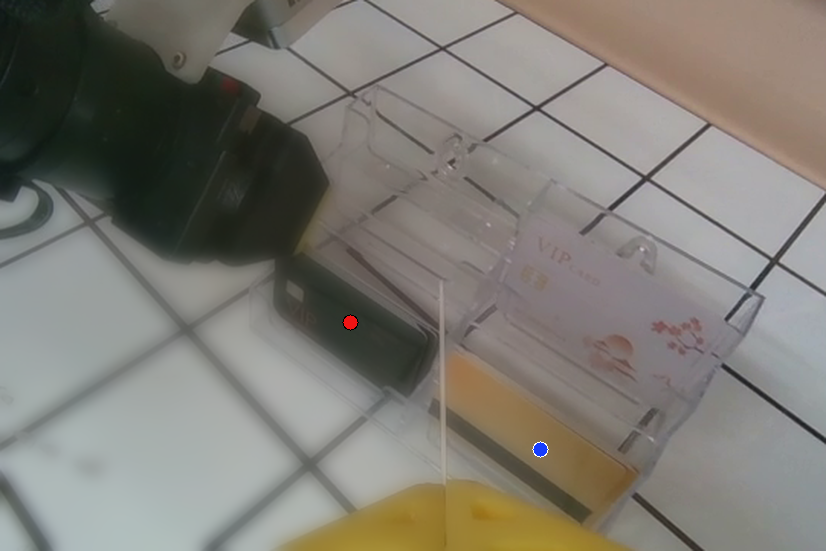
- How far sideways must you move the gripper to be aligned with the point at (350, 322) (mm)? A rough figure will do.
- Maybe 40mm to the left.
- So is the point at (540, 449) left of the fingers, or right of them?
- Right for the point at (540, 449).
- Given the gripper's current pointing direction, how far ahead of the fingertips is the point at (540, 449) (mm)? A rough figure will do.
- Around 142mm to go.
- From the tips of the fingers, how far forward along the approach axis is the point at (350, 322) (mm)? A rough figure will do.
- I'd say 171mm.
